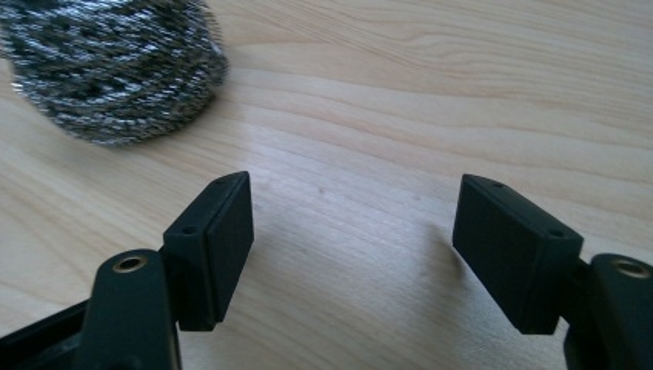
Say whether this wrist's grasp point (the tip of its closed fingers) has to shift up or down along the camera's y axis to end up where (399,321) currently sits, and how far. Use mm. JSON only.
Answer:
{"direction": "down", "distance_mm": 36}

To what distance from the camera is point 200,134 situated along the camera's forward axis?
0.135 metres

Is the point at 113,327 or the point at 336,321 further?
the point at 336,321

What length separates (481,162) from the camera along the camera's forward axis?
0.129 metres

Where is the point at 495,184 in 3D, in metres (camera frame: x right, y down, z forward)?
(0.044, 0.000, 0.087)

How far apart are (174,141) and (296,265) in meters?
0.071

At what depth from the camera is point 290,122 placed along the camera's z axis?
0.451 ft

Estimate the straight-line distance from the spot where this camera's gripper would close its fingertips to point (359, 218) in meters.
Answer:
0.009

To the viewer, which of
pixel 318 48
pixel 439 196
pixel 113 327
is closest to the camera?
pixel 113 327

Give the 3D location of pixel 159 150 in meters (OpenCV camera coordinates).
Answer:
(-0.066, -0.014, 0.133)

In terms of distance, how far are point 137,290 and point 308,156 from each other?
0.084 metres

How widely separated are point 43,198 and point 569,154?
20.2 centimetres

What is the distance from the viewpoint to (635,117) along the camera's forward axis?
0.460 ft

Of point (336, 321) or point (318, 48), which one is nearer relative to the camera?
point (336, 321)

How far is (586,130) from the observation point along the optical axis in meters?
0.137

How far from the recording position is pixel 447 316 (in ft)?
0.341

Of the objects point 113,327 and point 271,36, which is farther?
point 271,36

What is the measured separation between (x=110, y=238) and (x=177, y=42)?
0.234ft

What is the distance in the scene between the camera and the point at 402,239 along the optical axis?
0.116 m

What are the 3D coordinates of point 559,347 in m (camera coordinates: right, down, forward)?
(0.066, 0.046, 0.094)

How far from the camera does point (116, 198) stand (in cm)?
12.4

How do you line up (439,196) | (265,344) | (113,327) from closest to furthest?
(113,327)
(265,344)
(439,196)

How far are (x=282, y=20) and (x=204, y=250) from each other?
136mm

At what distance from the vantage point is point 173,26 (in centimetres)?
10.7

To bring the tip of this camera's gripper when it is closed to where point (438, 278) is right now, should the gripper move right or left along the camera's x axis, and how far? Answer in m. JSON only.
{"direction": "right", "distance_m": 0.028}

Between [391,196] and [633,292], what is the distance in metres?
0.074

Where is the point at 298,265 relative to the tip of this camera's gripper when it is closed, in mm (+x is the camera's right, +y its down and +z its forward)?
(-18, 21, -1)
